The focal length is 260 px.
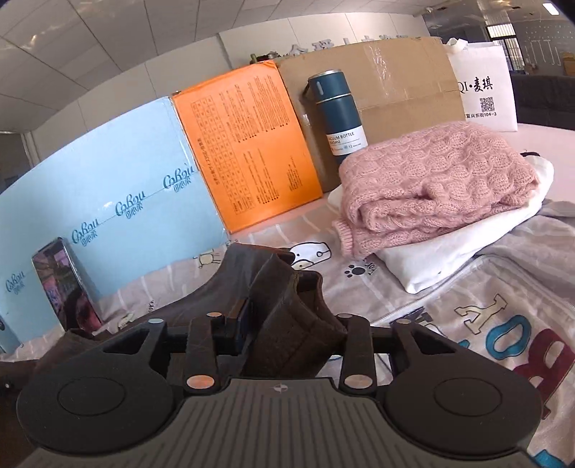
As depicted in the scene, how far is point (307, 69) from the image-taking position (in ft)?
1.418

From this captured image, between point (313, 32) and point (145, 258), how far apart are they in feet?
15.861

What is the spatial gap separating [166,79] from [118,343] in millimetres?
4361

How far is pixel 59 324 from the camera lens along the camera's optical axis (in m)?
0.324

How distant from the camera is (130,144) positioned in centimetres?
34.7

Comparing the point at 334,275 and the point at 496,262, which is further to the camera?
the point at 334,275

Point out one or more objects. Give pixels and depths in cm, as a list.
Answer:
- pink sweater (431, 180): 20.6 cm
- white garment (449, 248): 18.7 cm

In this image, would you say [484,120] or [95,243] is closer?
[95,243]

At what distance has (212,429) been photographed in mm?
43

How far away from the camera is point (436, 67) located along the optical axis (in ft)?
1.424

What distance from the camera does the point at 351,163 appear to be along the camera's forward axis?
0.865 feet

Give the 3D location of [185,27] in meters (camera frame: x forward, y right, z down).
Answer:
(2.566, -1.241, -2.827)

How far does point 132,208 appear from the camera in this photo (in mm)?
367

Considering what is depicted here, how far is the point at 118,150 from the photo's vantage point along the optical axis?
339 mm

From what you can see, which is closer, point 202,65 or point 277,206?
point 277,206

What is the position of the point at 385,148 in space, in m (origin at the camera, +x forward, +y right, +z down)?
(0.267, 0.117, -0.101)

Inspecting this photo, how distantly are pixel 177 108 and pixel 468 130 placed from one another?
1.467ft

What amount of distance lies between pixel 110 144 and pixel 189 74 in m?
3.996
